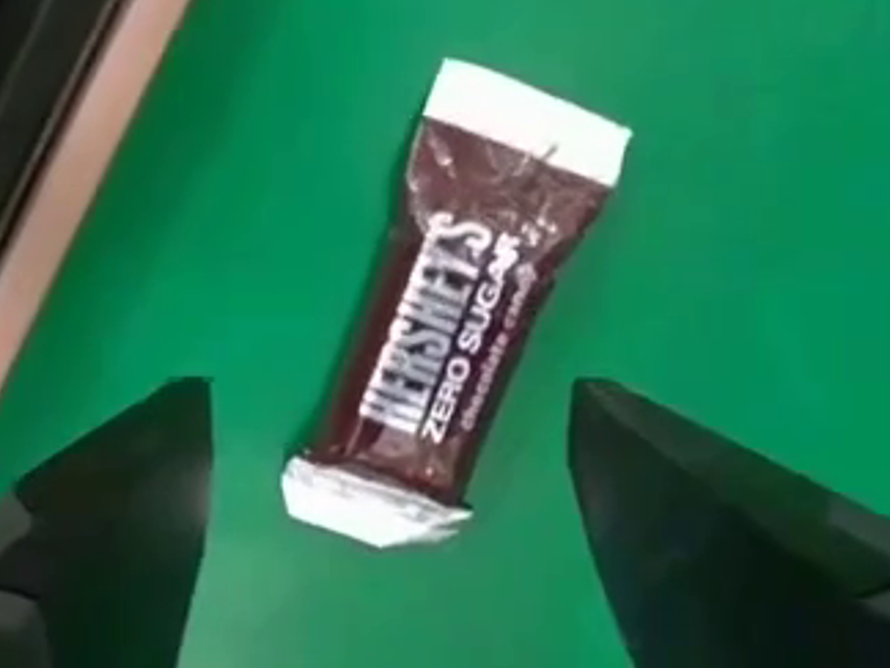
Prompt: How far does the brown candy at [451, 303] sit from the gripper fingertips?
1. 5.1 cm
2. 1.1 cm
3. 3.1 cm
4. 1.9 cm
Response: 3.

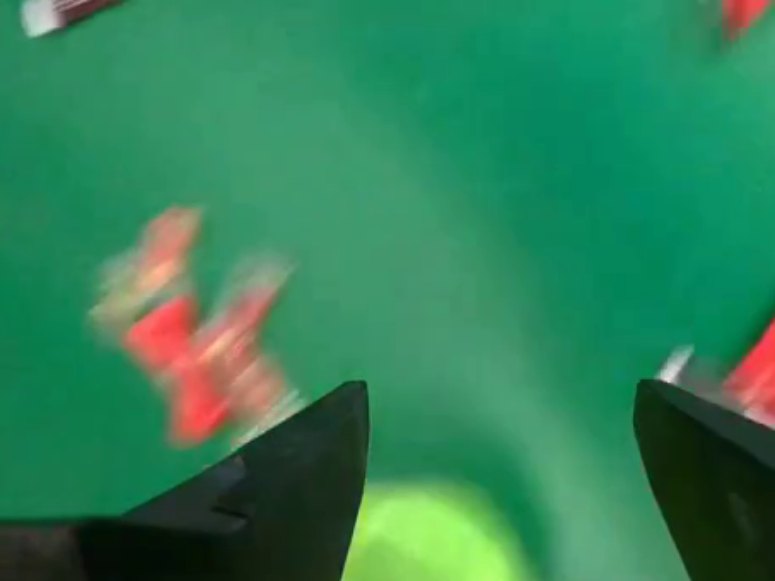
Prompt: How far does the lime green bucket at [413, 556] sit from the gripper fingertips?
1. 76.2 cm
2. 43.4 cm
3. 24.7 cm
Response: 3.

